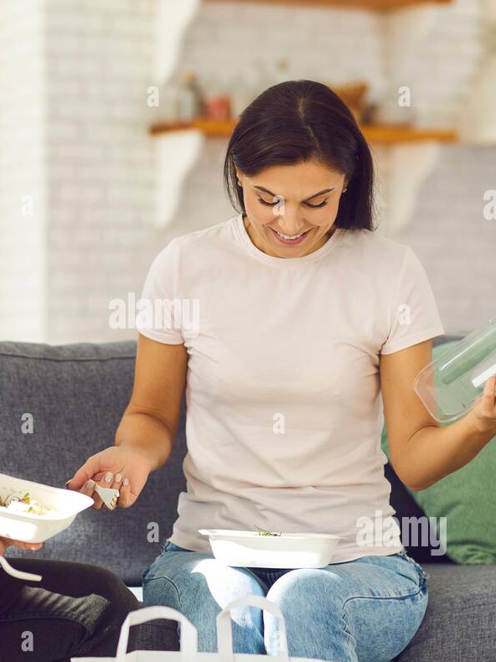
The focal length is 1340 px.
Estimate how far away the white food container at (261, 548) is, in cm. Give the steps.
Opposite edges: (200, 533), (339, 539)
Real size ≈ 20.2 cm
Apparent size = sqrt((339 - 200)^2 + (539 - 533)^2) = 139 px
Depth = focal length * real size / apparent size = 1340 * 20.2 / 139 = 194.7 cm
